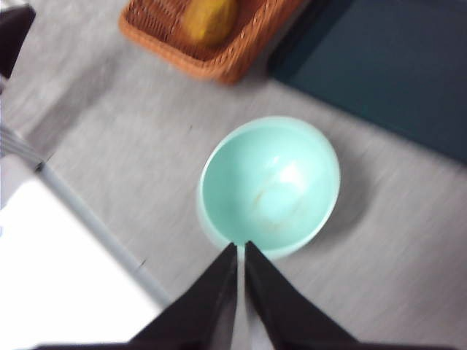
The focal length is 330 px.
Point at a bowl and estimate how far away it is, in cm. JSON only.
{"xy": [269, 186], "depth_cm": 33.0}
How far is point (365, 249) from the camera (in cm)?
28.3
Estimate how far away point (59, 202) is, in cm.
42.0
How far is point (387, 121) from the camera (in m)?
0.312
